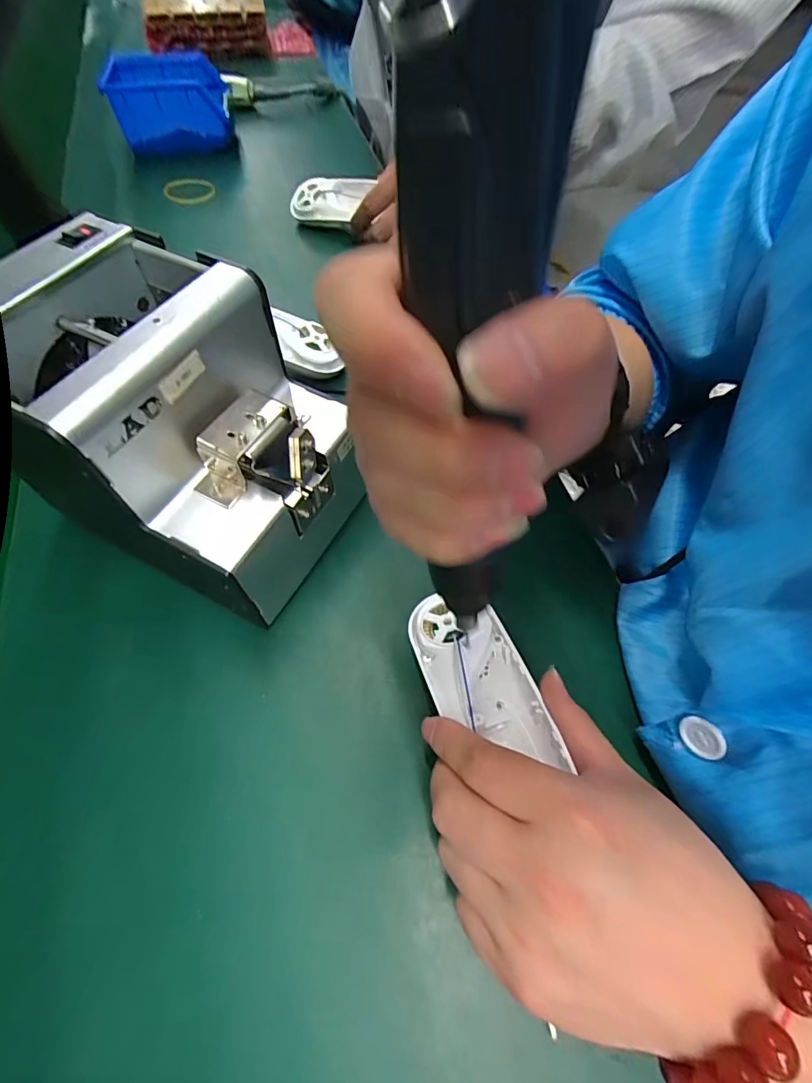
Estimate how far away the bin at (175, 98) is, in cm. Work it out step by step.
Endpoints: (99, 88), (226, 88)
Physical size ≈ 15.9 cm
Size in the image = 226 - 99 = 127 px
Focal length ≈ 470 px
Depth = focal length · physical size / size in the image = 470 · 15.9 / 127 = 58.8 cm
